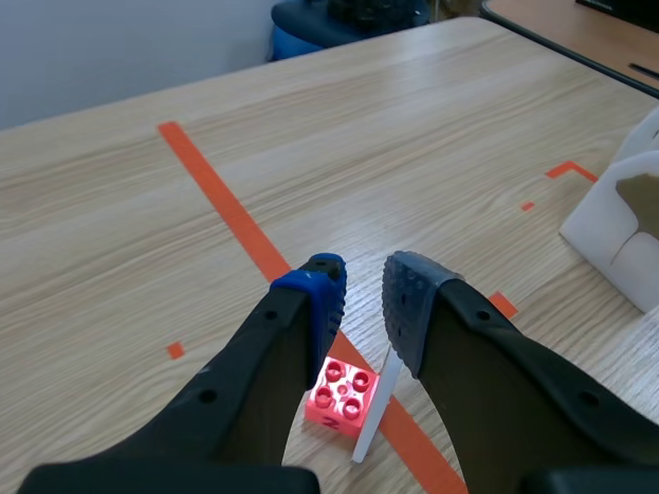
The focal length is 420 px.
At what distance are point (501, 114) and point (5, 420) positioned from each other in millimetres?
502

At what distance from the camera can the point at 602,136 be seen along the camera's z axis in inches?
17.80

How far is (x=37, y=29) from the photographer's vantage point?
2.695 ft

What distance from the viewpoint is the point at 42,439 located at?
0.214 m

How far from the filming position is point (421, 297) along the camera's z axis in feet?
0.429

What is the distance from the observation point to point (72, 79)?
36.52 inches

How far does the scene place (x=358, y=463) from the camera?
0.711ft

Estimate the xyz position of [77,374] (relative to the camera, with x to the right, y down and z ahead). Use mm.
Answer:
(-145, 74, 237)

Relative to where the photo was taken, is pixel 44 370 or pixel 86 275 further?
pixel 86 275

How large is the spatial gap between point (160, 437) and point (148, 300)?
0.726 ft

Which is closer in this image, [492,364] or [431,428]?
[492,364]

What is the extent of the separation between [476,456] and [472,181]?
0.314 m

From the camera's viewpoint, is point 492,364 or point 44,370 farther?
point 44,370

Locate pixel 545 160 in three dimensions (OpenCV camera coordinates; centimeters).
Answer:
(21.6, -8.7, 41.4)

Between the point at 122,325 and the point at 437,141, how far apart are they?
1.076ft

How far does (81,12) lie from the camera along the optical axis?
34.98 inches

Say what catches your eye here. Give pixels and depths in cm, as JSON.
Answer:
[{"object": "red brick", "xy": [339, 395], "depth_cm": 21.8}]

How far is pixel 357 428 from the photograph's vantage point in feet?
0.696
